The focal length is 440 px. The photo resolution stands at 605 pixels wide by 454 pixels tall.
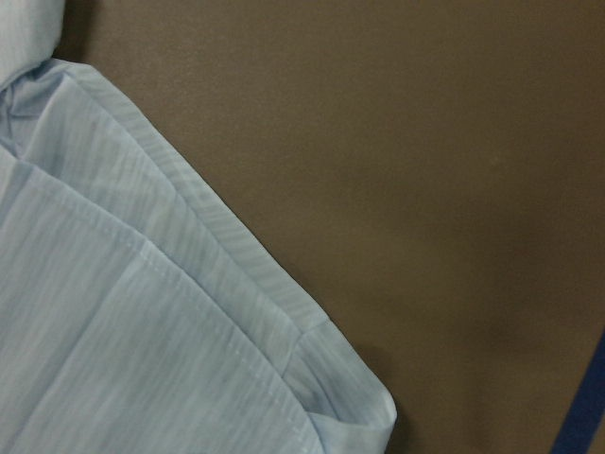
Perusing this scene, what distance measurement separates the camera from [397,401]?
155 mm

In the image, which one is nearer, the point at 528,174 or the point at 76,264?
the point at 528,174

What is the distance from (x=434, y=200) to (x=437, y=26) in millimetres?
67

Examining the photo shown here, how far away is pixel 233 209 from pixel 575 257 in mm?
125

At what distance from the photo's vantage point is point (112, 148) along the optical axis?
18.4 centimetres

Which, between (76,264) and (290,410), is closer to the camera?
(290,410)

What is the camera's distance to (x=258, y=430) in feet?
0.520

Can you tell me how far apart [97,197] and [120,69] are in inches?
2.21

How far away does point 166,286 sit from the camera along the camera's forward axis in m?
0.172

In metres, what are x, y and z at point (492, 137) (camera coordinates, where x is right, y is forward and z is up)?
(0.069, 0.159, 0.032)

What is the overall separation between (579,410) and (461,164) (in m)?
0.092

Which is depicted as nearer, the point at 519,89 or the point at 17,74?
the point at 519,89

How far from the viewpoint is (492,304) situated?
0.503 feet

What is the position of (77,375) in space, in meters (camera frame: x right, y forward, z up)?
(-0.091, 0.175, -0.060)

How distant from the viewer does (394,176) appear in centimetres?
16.4

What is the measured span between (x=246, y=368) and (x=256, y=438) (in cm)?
2.5

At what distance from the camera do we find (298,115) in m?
0.173

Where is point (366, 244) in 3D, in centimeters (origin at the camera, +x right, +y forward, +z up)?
(2.3, 16.3, -0.7)

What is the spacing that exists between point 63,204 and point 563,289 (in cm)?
19.4

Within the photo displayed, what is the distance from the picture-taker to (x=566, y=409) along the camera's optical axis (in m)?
0.146

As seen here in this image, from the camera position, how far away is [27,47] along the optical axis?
19.1cm
